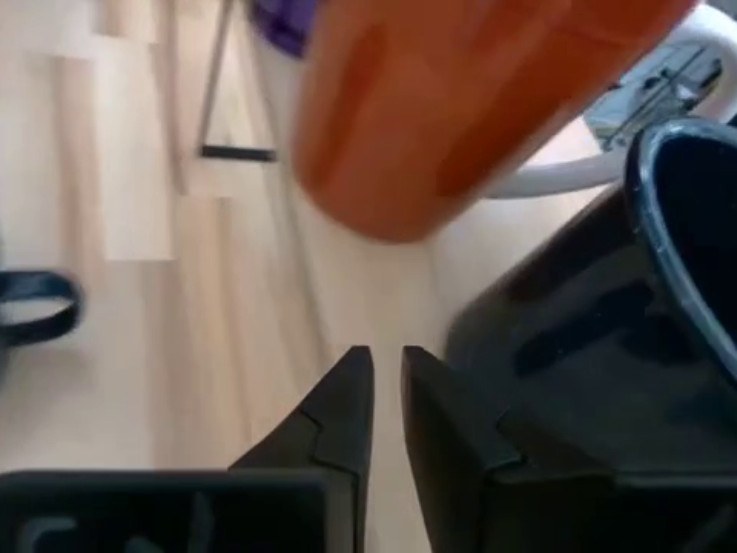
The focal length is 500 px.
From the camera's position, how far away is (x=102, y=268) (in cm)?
29.3

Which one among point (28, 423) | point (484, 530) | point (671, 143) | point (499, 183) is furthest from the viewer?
point (28, 423)

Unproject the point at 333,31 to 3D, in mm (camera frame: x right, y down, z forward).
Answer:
(-10, -72, 146)

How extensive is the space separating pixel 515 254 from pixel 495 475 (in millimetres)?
169

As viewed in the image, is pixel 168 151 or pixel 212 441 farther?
pixel 168 151

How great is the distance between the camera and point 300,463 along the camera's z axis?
0.059 m

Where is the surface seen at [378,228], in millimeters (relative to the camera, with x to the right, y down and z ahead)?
(4, -18, 184)

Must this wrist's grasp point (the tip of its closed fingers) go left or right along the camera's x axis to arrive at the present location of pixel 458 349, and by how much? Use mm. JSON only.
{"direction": "right", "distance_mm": 25}

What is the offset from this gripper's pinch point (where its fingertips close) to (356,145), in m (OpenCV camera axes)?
(-0.010, -0.061, 0.050)

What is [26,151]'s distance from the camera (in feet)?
1.013

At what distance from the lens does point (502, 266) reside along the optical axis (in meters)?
0.213

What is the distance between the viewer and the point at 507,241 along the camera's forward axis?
0.221m

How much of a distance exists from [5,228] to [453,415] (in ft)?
1.010

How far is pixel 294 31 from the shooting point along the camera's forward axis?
22.0 cm

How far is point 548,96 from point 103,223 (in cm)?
27.7

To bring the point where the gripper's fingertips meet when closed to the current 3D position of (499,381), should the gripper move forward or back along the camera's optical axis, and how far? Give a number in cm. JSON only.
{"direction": "forward", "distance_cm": 3.2}

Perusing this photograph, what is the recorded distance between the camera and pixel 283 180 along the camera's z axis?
0.198m

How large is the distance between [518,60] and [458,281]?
0.094 metres

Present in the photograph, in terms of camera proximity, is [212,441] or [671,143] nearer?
[671,143]

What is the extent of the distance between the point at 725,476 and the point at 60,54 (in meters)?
0.445

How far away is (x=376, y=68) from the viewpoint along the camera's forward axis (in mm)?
138

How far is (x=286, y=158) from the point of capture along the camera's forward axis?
19.9 centimetres

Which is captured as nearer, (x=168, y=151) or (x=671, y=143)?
(x=671, y=143)

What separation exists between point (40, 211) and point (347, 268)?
8.87 inches

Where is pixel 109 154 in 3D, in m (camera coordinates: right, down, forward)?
(-0.176, -0.083, 0.332)

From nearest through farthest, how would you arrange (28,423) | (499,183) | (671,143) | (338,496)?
1. (338,496)
2. (671,143)
3. (499,183)
4. (28,423)

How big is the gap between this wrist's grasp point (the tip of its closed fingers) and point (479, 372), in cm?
5.3
